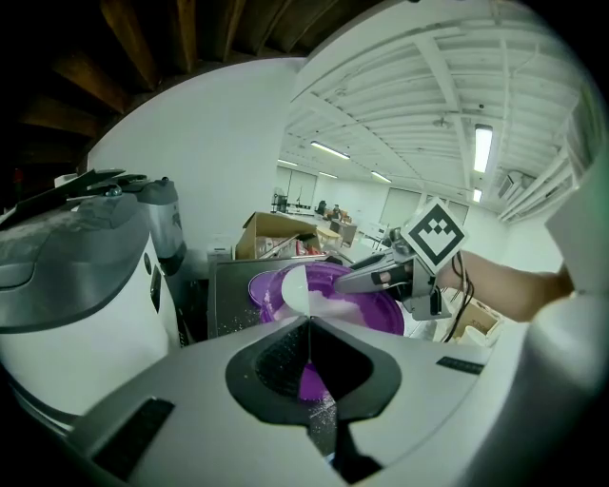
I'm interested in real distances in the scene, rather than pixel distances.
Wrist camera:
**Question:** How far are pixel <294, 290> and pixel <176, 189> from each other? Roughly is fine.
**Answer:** 1331 millimetres

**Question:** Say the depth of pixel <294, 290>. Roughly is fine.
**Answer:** 128 millimetres

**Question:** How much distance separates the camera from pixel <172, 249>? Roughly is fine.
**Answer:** 670 millimetres

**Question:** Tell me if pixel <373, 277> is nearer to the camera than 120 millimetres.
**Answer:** No

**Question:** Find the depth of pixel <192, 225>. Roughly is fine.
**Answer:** 1045 millimetres

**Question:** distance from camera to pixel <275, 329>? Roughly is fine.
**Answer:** 84 millimetres

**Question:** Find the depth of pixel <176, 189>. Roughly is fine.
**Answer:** 856 millimetres

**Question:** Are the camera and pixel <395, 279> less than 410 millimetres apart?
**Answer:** Yes

